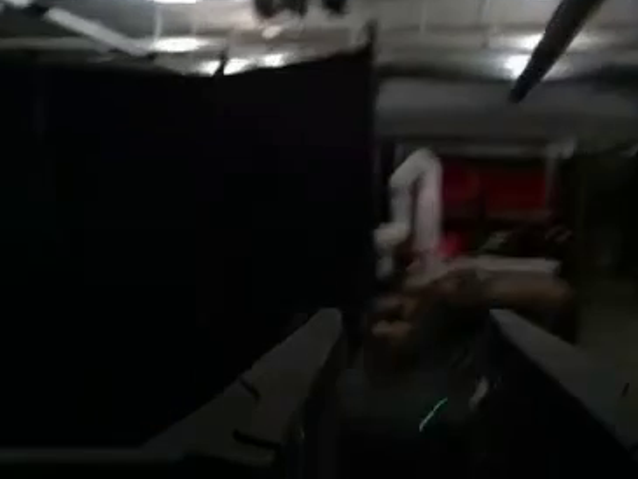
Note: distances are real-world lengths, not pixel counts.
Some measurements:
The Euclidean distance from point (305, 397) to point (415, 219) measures 2.62 m.
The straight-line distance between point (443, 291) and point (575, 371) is 2.57 m.
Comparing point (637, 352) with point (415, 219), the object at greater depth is point (637, 352).
